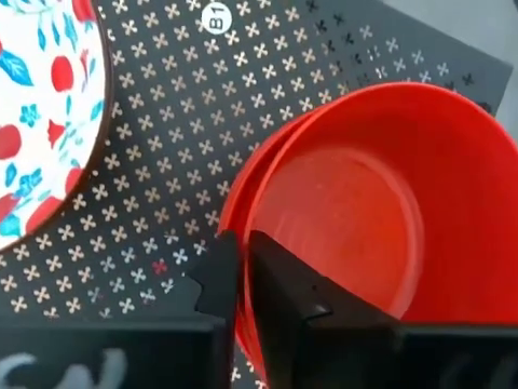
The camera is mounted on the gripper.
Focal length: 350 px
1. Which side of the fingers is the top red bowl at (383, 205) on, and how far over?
6.8 centimeters right
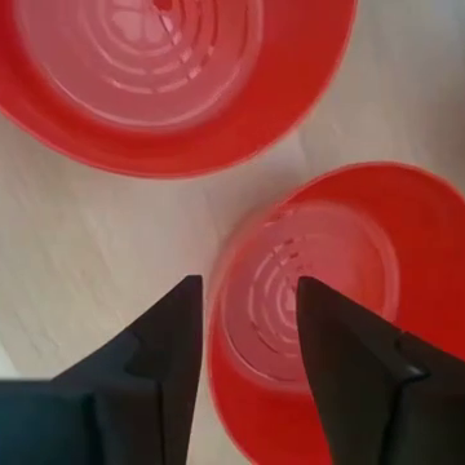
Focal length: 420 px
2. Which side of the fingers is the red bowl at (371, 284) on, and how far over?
6.0 centimeters right
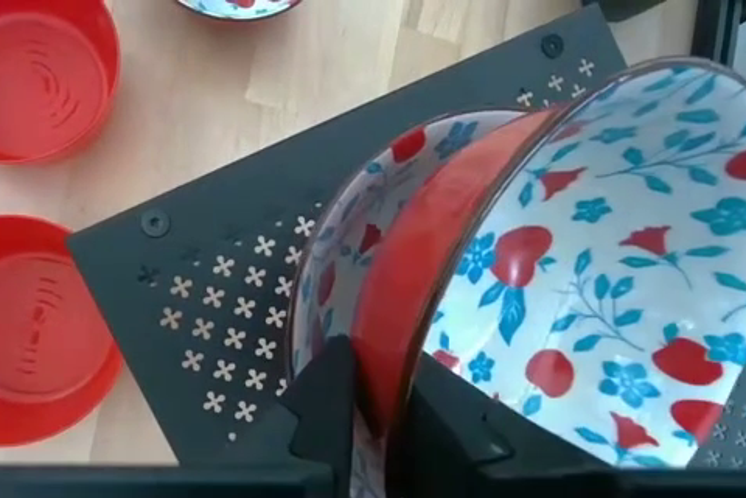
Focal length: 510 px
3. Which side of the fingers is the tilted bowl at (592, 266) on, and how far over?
7.5 centimeters right
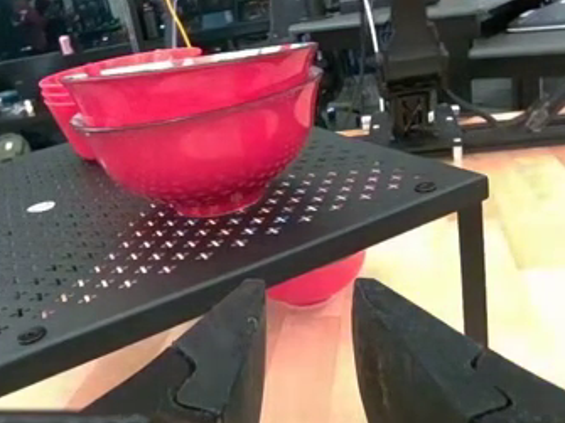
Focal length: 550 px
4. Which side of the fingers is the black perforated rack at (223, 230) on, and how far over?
2.8 centimeters left
